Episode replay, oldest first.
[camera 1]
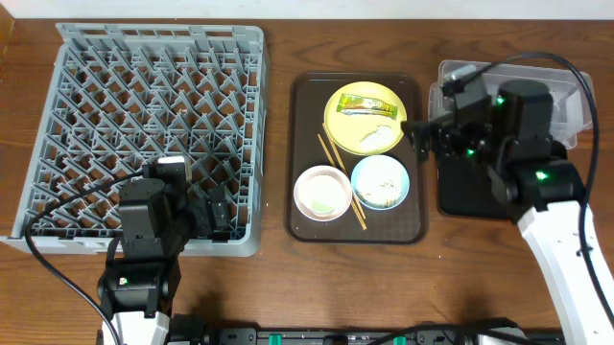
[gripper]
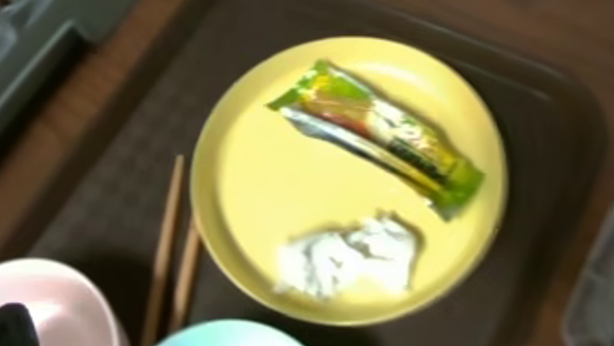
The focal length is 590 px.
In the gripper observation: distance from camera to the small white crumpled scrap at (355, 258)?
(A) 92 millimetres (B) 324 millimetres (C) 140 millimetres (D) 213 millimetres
(B)
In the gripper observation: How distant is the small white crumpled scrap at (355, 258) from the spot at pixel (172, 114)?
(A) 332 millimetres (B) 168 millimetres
(B)
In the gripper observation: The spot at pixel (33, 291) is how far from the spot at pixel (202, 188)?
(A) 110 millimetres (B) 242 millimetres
(A)
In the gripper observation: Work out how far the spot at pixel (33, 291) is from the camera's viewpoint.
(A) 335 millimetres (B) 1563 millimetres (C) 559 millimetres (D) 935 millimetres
(A)
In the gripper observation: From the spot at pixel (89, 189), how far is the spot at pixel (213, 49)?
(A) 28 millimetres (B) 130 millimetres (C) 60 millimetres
(B)
